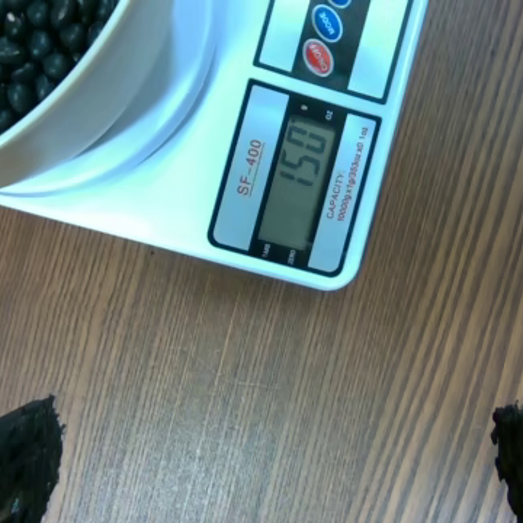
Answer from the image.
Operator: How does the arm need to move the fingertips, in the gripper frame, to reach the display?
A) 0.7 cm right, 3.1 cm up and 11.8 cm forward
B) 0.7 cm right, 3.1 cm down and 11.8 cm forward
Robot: A)
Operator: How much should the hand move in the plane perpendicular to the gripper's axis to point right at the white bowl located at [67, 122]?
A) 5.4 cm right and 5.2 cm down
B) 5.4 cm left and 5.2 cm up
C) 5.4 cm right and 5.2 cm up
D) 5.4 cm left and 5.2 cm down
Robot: B)
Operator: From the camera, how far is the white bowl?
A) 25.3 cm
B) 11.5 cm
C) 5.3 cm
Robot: B)
